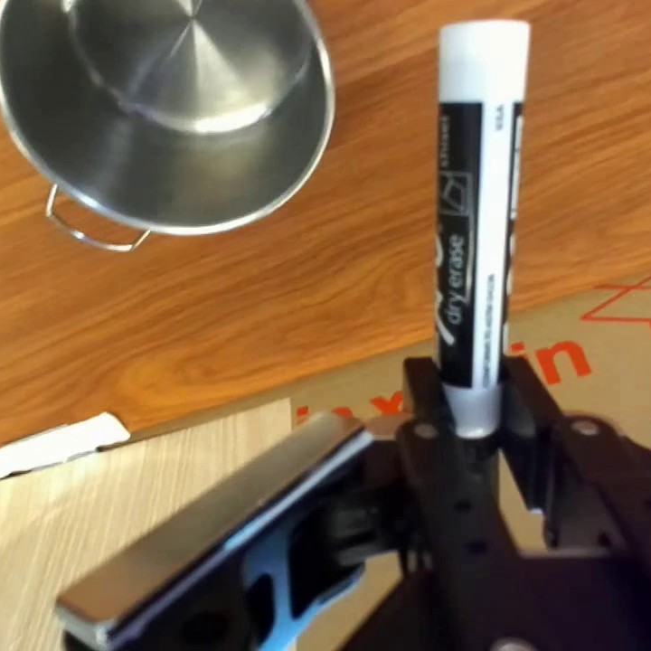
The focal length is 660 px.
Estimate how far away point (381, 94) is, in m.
0.262
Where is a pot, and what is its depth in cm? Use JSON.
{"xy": [188, 172], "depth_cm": 24.8}
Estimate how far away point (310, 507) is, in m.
0.106
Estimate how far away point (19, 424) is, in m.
0.390
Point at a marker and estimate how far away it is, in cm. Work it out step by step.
Pixel: (473, 234)
Opposite edges: (437, 226), (512, 231)
Size in the image = √((512 - 437)² + (231 - 226)²) = 75 px
Physical size ≈ 1.6 cm
Depth = focal length × physical size / size in the image = 660 × 1.6 / 75 = 14.1 cm
